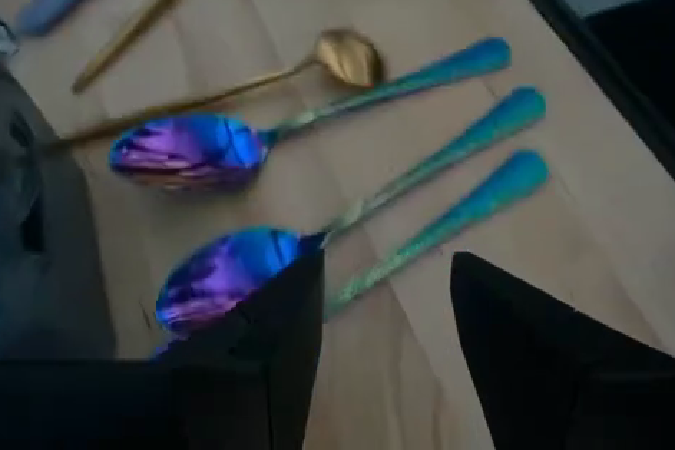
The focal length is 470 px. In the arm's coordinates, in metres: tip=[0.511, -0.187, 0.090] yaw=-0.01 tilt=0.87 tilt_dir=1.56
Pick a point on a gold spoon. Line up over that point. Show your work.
Gold spoon: at (344, 56)
Going straight down, the gripper lands at: (380, 351)
Error right in the image: about -0.015 m
Error up in the image: about 0.137 m
Image right, in the arm's axes = (cos(yaw), sin(yaw)) = (cos(-0.01), sin(-0.01)) = (1.000, -0.010)
Image up, in the arm's axes = (-sin(yaw), cos(yaw)) = (0.010, 1.000)
Move = error right * image right + error up * image up = -0.015 * (1.000, -0.010) + 0.137 * (0.010, 1.000) = (-0.014, 0.137) m
Goal = tip + move = (0.511, -0.187) + (-0.014, 0.137) = (0.497, -0.050) m
Length of the move = sqrt((-0.014)^2 + 0.137^2) = 0.138 m
Lined up before moving (within 0.02 m)? 0.138 >= 0.02, so no
